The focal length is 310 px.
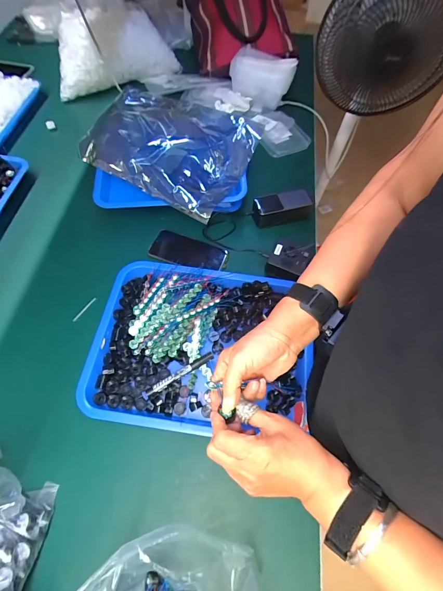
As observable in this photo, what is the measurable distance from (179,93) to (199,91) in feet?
0.196

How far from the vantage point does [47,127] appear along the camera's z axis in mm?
796

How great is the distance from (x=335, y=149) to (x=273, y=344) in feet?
2.949

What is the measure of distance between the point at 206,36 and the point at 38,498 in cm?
116.1

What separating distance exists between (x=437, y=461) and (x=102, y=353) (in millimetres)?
491

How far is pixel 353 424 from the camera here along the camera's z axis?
301 millimetres

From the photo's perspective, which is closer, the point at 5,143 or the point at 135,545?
the point at 135,545

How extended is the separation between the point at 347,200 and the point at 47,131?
4.748ft

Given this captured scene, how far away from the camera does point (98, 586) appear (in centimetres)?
31.5

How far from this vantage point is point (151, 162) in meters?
0.678

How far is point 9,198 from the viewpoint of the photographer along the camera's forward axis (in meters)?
0.692

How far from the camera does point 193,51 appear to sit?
920 mm

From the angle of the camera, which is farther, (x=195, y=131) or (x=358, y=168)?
(x=358, y=168)

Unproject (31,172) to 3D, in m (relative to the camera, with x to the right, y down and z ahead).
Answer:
(-0.416, -0.269, 0.677)

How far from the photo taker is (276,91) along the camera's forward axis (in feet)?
2.771

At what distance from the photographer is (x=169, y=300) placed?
56.0cm

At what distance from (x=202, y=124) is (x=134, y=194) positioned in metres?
0.221

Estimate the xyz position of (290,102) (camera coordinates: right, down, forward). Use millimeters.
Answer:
(200, -557, 891)

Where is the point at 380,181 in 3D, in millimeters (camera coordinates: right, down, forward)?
(182, -131, 355)

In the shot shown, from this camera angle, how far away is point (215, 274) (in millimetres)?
613

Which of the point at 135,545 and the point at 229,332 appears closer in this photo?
the point at 135,545

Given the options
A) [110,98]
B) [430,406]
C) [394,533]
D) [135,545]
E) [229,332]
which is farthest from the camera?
[110,98]

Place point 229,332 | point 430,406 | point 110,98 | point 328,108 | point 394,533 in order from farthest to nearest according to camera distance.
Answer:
point 328,108 → point 110,98 → point 229,332 → point 394,533 → point 430,406
